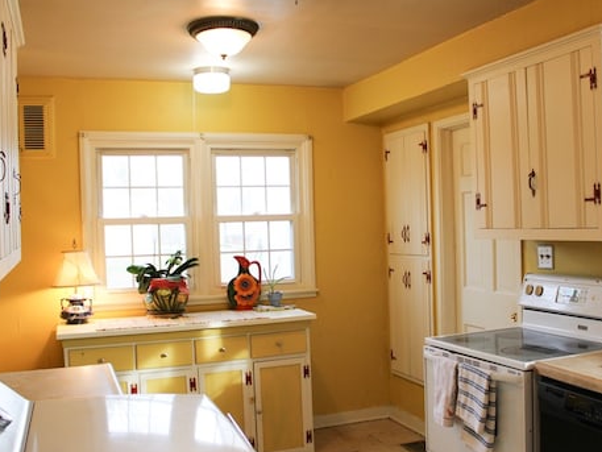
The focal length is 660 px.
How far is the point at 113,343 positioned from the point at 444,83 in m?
2.40

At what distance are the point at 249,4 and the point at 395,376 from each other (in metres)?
3.00

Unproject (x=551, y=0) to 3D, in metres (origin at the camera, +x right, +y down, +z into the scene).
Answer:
(1.11, -1.00, 2.88)

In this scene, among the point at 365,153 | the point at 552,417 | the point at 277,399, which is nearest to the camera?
the point at 552,417

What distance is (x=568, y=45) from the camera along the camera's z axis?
2737 millimetres

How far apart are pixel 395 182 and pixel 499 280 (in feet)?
4.26

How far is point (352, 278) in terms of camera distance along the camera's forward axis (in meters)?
4.92

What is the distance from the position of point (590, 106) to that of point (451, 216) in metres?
1.67

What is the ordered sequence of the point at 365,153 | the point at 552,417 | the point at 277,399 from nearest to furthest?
the point at 552,417 < the point at 277,399 < the point at 365,153

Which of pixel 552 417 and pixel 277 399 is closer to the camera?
pixel 552 417

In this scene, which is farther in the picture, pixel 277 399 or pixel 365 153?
pixel 365 153

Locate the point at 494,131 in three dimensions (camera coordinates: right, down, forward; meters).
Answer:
(0.94, -0.46, 3.16)

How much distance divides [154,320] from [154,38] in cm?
169

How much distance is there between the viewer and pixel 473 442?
9.04 feet

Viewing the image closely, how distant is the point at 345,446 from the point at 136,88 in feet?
9.05

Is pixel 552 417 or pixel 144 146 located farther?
pixel 144 146

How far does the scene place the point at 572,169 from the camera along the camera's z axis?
2748 millimetres

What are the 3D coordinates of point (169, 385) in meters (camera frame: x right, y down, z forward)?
(-0.79, 0.96, 3.98)

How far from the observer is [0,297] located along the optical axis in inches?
164

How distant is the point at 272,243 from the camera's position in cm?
483

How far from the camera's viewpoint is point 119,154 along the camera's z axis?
4475mm

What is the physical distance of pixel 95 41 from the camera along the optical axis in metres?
3.52

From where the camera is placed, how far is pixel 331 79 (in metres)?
4.59
